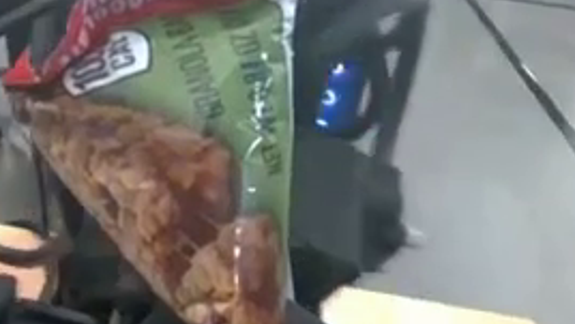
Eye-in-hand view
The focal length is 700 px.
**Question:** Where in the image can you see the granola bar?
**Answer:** 181,129

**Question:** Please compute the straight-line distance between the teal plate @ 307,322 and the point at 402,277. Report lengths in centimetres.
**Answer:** I can't find the teal plate in this picture.

